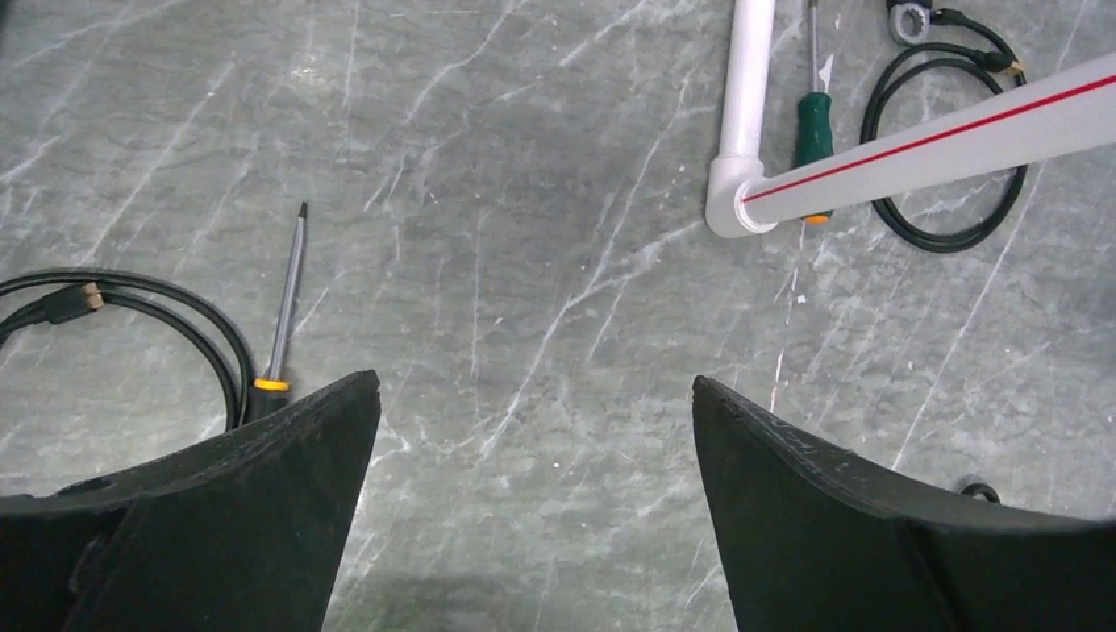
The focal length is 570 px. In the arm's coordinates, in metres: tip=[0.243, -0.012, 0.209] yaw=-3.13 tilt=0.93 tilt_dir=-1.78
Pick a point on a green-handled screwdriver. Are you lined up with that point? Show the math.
Green-handled screwdriver: pixel (815, 134)
Where the gripper would land if it went straight down: (455, 351)
Offset right in the picture: about 0.234 m
Offset up in the picture: about 0.145 m
Picture right, in the arm's axes = (cos(yaw), sin(yaw)) = (cos(-3.13), sin(-3.13)) = (-1.000, -0.012)
Picture up, in the arm's axes = (-sin(yaw), cos(yaw)) = (0.012, -1.000)
Move = offset right * picture right + offset up * picture up = 0.234 * (-1.000, -0.012) + 0.145 * (0.012, -1.000) = (-0.232, -0.148) m
Goal = tip + move = (0.243, -0.012) + (-0.232, -0.148) = (0.011, -0.160) m
Distance to move = sqrt((-0.232)^2 + (-0.148)^2) = 0.275 m
Lined up (within 0.02 m)? 0.275 >= 0.02, so no
